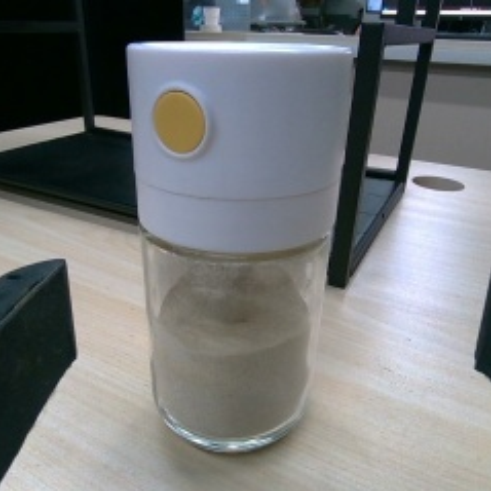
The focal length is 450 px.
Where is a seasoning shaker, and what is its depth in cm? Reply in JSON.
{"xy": [239, 237], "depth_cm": 11.0}
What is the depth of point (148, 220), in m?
0.12
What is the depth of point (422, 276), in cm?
27.4
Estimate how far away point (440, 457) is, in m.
0.16
